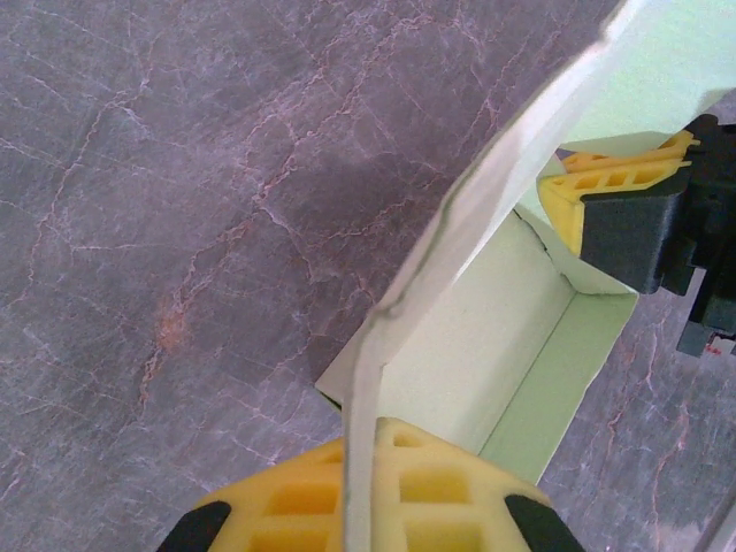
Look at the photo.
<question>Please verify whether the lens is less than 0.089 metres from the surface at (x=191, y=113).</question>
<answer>No</answer>
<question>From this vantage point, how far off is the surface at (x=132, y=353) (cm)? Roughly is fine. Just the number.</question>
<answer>17</answer>
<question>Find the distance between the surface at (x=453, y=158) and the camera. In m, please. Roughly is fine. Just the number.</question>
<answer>0.24</answer>
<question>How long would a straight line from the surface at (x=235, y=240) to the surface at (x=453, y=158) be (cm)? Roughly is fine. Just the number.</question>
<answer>12</answer>
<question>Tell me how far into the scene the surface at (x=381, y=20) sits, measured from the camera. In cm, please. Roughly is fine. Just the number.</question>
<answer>22</answer>
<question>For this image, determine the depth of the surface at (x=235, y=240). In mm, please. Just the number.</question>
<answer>188</answer>
